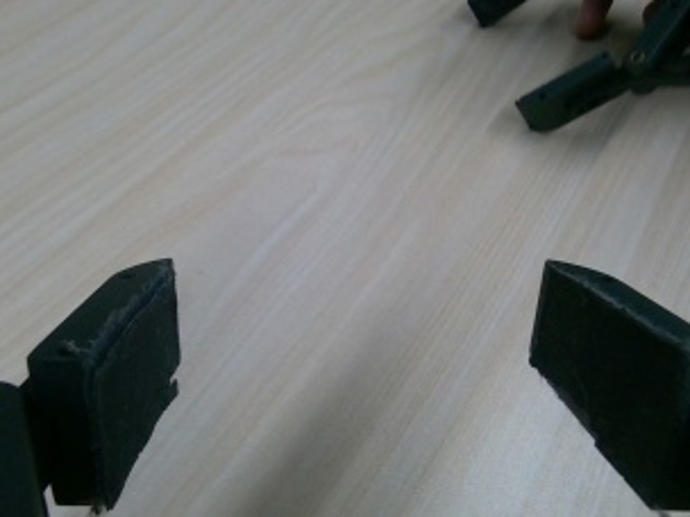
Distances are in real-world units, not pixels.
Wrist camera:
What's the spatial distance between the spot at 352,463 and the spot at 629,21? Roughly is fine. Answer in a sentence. The vector from the spot at 352,463 to the spot at 629,21 has a length of 30 cm.
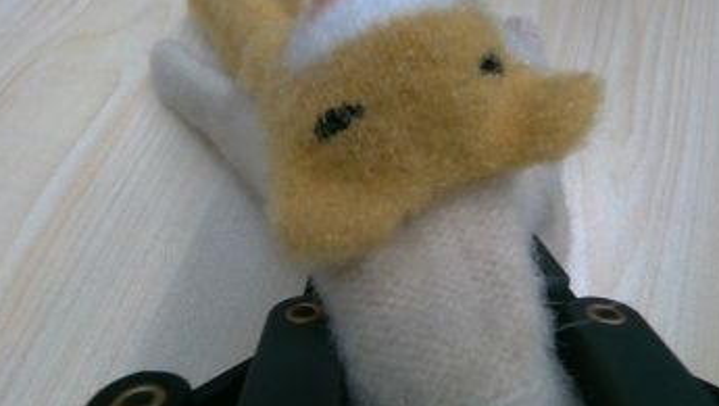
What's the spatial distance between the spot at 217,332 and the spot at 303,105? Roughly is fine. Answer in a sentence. The vector from the spot at 217,332 to the spot at 303,105 has a length of 8 cm.
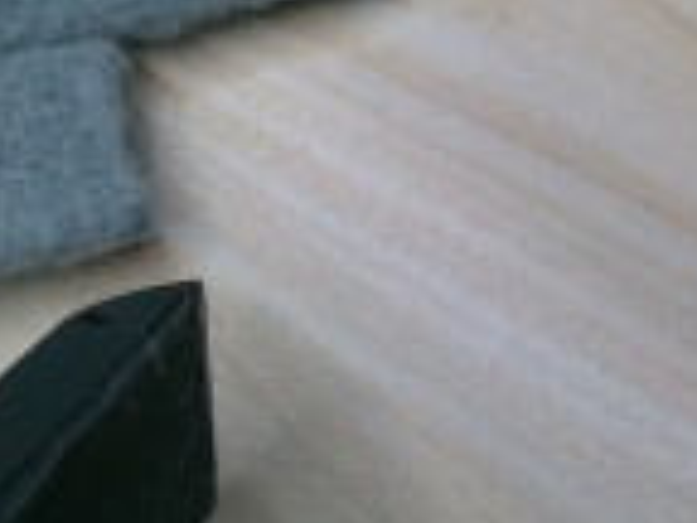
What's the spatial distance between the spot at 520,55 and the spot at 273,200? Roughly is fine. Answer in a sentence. The vector from the spot at 520,55 to the spot at 273,200 has a length of 4 cm.
